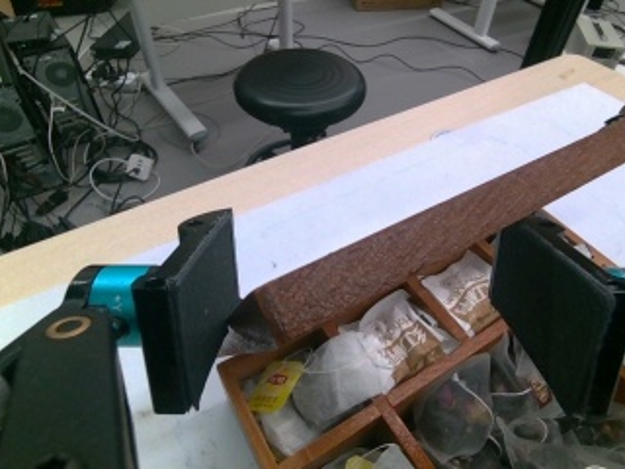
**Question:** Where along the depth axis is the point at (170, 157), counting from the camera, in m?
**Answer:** around 1.514 metres

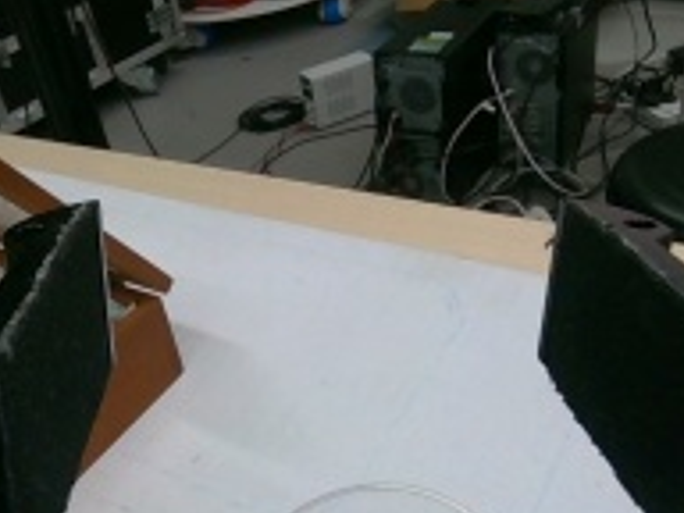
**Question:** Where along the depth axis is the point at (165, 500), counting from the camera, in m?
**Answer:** around 0.338 metres

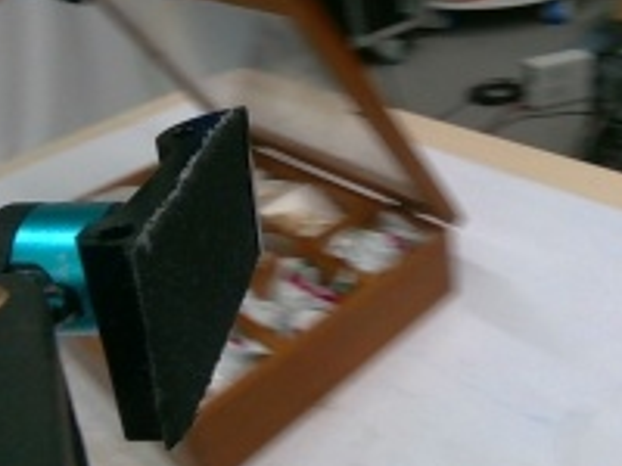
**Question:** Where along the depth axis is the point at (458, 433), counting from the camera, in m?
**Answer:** around 0.353 metres

